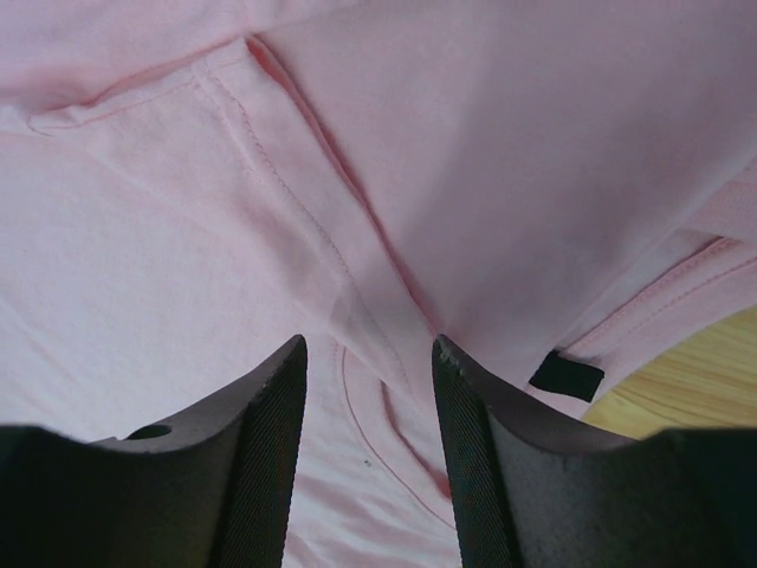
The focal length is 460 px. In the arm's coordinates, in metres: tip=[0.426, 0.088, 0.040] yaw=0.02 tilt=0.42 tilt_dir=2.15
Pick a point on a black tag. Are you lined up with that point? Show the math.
Black tag: at (561, 375)
Where the gripper would land: (383, 310)
Offset right in the image ≈ 0.064 m
Offset up in the image ≈ -0.017 m
Image right, in the arm's axes = (cos(yaw), sin(yaw)) = (cos(0.02), sin(0.02)) = (1.000, 0.020)
Image up, in the arm's axes = (-sin(yaw), cos(yaw)) = (-0.020, 1.000)
Move = offset right * image right + offset up * image up = 0.064 * (1.000, 0.020) + (-0.017) * (-0.020, 1.000) = (0.064, -0.016) m
Target = tip + move = (0.426, 0.088) + (0.064, -0.016) = (0.490, 0.072) m
Length of the move = sqrt(0.064^2 + (-0.016)^2) = 0.066 m
Lined up (within 0.02 m)? 0.066 >= 0.02, so no
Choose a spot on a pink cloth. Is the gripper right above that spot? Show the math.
Pink cloth: at (516, 178)
Where the gripper would land: (383, 310)
Offset right in the image ≈ 0.039 m
Offset up in the image ≈ 0.051 m
Image right, in the arm's axes = (cos(yaw), sin(yaw)) = (cos(0.02), sin(0.02)) = (1.000, 0.020)
Image up, in the arm's axes = (-sin(yaw), cos(yaw)) = (-0.020, 1.000)
Move = offset right * image right + offset up * image up = 0.039 * (1.000, 0.020) + 0.051 * (-0.020, 1.000) = (0.038, 0.052) m
Target = tip + move = (0.426, 0.088) + (0.038, 0.052) = (0.464, 0.140) m
Length of the move = sqrt(0.038^2 + 0.052^2) = 0.064 m
Lined up (within 0.02 m)? 0.064 >= 0.02, so no
